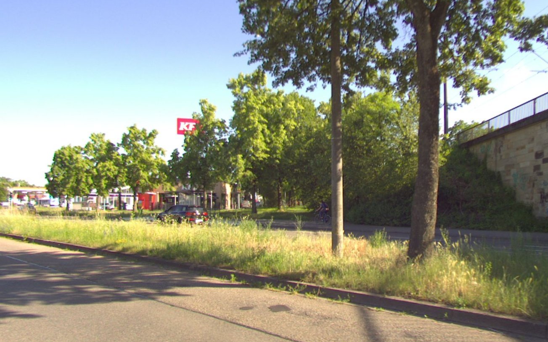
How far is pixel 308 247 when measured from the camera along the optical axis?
10285 mm

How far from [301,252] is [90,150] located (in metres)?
61.6

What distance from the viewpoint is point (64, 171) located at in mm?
73283

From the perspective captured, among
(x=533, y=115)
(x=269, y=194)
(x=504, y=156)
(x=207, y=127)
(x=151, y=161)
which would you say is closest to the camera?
(x=533, y=115)

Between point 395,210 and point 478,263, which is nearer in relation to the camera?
point 478,263

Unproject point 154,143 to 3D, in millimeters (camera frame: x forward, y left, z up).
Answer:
(56283, 15363, 3372)

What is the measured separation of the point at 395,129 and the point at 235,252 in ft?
63.8

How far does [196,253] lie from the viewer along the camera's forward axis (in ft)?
31.5

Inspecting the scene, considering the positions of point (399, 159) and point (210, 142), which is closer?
point (399, 159)

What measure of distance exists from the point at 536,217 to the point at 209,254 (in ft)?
63.2

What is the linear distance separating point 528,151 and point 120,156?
49.9m

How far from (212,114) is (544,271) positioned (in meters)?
40.1

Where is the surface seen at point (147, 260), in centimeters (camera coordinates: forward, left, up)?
(1006, 295, -205)

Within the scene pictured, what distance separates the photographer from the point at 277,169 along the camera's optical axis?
38624 millimetres

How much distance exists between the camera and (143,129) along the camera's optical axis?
186 ft

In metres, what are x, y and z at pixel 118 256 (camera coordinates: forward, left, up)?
(11.20, 4.02, -2.18)

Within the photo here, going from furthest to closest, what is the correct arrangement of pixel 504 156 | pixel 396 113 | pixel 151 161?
pixel 151 161 > pixel 396 113 > pixel 504 156

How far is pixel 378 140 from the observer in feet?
94.6

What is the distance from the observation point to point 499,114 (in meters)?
25.6

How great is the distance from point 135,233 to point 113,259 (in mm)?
3304

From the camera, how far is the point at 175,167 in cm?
4480

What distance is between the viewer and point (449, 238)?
1896cm

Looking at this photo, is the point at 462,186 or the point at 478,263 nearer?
the point at 478,263
